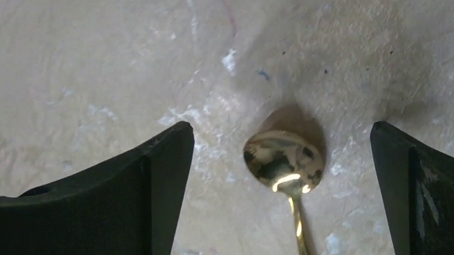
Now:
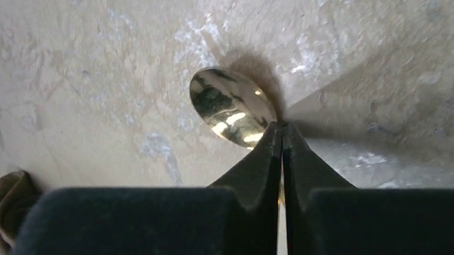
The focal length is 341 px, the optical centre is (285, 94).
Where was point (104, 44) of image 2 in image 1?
[86, 135]
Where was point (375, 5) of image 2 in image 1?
[324, 84]
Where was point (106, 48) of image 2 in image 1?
[89, 139]
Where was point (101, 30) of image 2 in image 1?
[82, 123]
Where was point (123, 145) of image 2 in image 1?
hidden
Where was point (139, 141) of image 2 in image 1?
hidden
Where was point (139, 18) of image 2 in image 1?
[122, 110]
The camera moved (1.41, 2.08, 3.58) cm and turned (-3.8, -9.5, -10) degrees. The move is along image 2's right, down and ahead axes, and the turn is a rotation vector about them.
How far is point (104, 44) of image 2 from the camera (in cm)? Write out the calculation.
Same point in image 1: (86, 135)
Lens distortion: small
Corrected for the turn = (86, 135) rotated by (3.8, 9.5, 10) degrees = (154, 82)
Disparity in x = 154 - 104 = 50 px
Pixels from centre = 154 - 285 = -131 px
Depth = (focal length · move right - pixels from centre · move ahead) / disparity = (341 · 1.41 - (-131) · 3.58) / 50 = (480.81 - (-468.98)) / 50 = 949.79 / 50 = 19.0 cm
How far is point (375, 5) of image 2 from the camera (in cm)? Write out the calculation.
Same point in image 1: (324, 84)
Lens distortion: small
Corrected for the turn = (324, 84) rotated by (3.8, 9.5, 10) degrees = (386, 73)
Disparity in y = 73 - 5 = 68 px
Pixels from centre = 73 - 94 = -21 px
Depth = (focal length · move down - pixels from centre · move ahead) / disparity = (341 · 2.08 - (-21) · 3.58) / 68 = (709.28 - (-75.18)) / 68 = 784.46 / 68 = 11.5 cm
